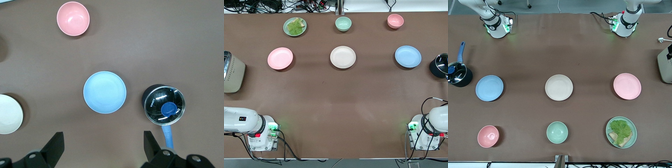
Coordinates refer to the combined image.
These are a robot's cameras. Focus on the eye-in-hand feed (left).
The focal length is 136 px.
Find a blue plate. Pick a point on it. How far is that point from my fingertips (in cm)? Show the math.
Where the fingertips would meet: pixel (103, 134), depth ≈ 16.4 cm
Blue plate: pixel (105, 92), depth ≈ 64.7 cm
Ahead = object depth − fingertip depth = 64.7 − 16.4 = 48.3 cm
Right of the fingertips ≈ -2.6 cm
Down from the fingertips ≈ -2.2 cm
Distance = √(ahead² + right² + down²) = √(48.3² + (-2.6)² + (-2.2)²) = 48.4 cm
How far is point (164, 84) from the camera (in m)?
0.633
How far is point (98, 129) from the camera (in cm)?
67.0
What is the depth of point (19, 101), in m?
0.656
